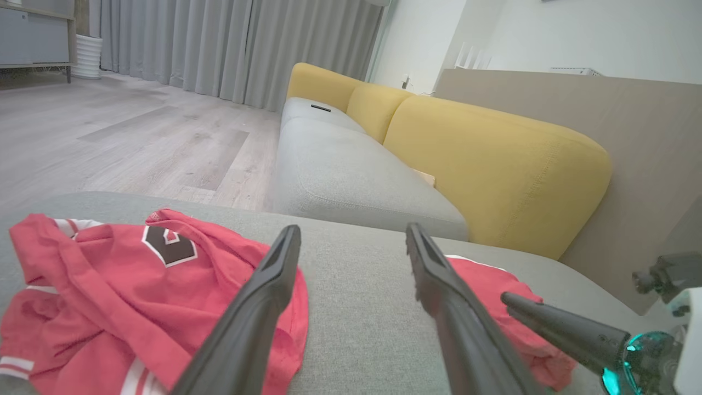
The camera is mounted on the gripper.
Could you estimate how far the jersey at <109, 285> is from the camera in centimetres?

18.0

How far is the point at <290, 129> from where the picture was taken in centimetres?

128.8

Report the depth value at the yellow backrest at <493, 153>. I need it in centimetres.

85.3

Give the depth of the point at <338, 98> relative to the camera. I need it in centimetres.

275.8

